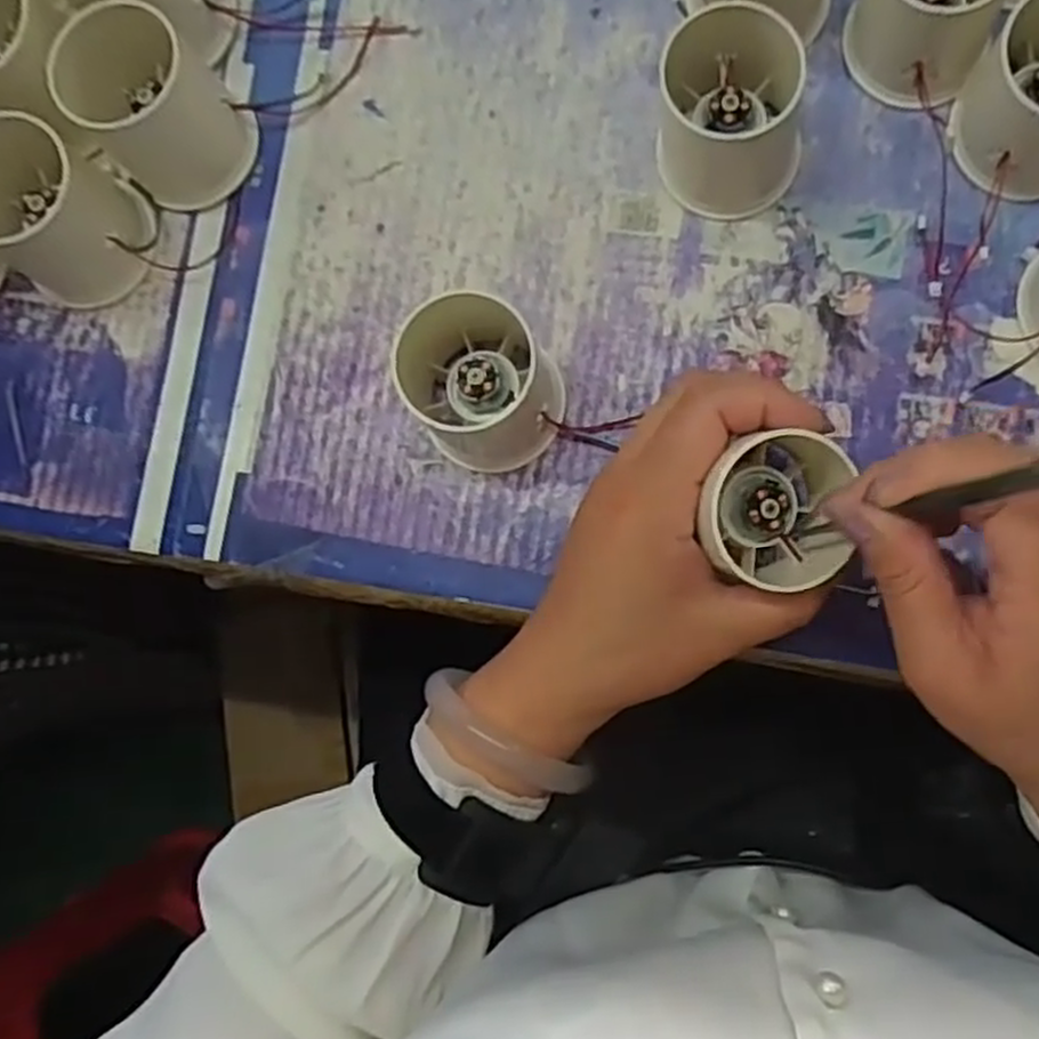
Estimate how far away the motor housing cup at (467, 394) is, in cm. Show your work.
Edge pixels: (422, 305), (538, 458)
Physical size ~ 7.2 cm
Size in the image = sqrt((538 - 422)**2 + (458 - 305)**2) = 192 px
Focal length ~ 880 px
Depth = focal length * physical size / size in the image = 880 * 7.2 / 192 = 33.0 cm
